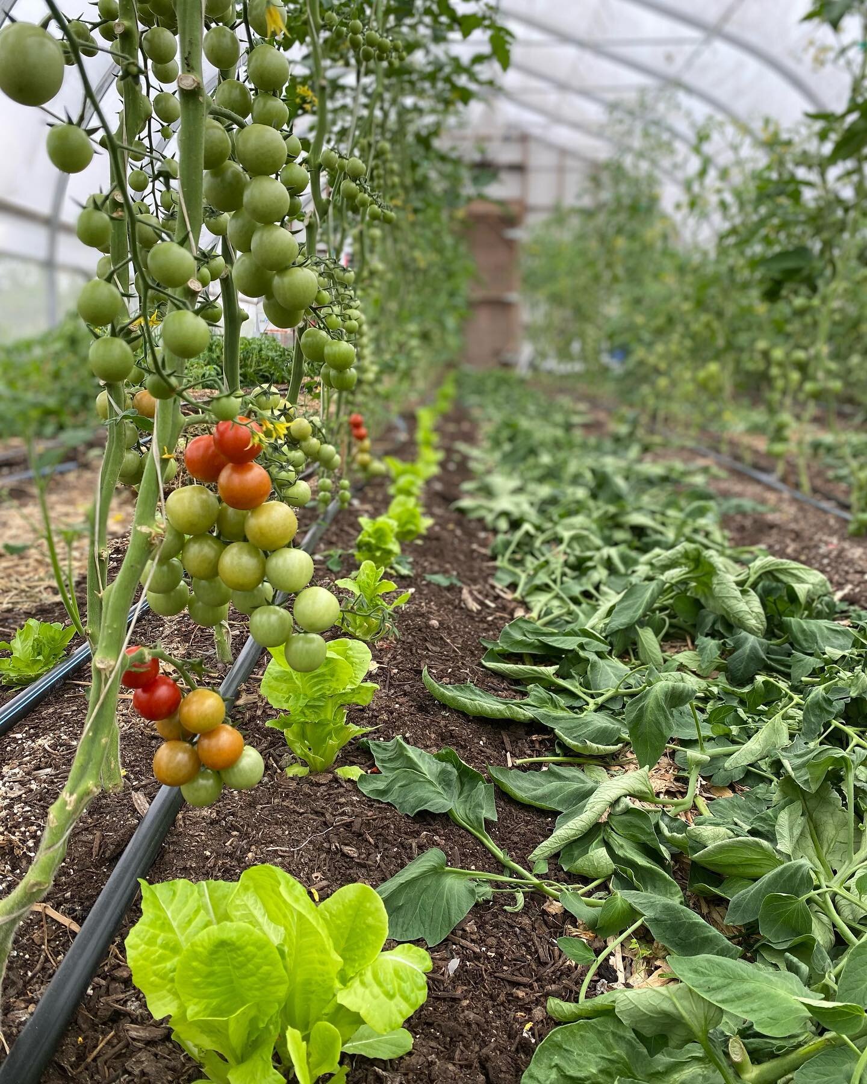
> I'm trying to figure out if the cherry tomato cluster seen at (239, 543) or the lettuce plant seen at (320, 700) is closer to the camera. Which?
The cherry tomato cluster.
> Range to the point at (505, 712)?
About 1199 millimeters.
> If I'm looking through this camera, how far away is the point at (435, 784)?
About 1042 millimeters.
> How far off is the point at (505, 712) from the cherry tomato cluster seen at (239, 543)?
About 524 millimeters.
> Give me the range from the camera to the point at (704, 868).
About 1002 millimeters.
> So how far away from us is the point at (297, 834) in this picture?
About 988 millimeters.
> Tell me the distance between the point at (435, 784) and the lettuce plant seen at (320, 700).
About 153 millimeters.
